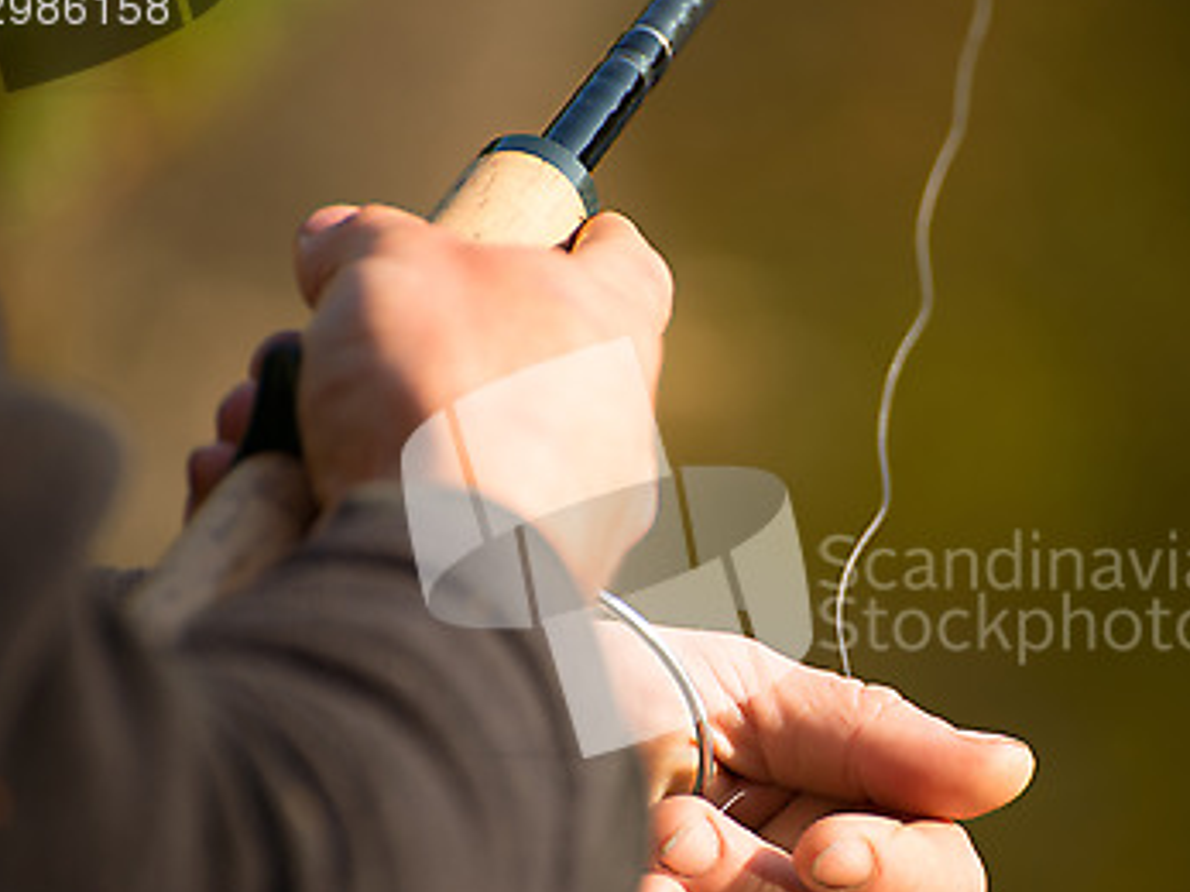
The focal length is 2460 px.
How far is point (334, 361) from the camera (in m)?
0.640
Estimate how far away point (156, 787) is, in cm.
50.9
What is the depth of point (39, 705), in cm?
50.2
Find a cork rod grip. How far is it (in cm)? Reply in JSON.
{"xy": [282, 478], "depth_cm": 64.7}
